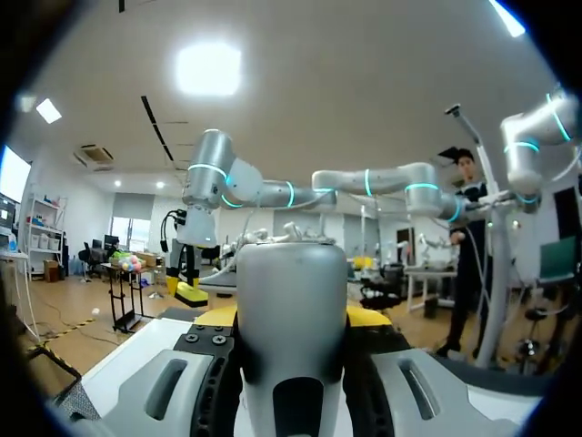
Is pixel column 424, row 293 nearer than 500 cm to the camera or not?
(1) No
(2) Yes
2

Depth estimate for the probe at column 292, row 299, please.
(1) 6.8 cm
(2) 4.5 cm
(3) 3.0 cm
1

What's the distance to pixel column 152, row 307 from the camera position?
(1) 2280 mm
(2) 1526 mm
1

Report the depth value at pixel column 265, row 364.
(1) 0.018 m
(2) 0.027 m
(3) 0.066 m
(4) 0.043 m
3

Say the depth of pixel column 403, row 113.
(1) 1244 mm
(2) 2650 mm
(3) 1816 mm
3

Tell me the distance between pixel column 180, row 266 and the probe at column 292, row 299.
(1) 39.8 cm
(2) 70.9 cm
1

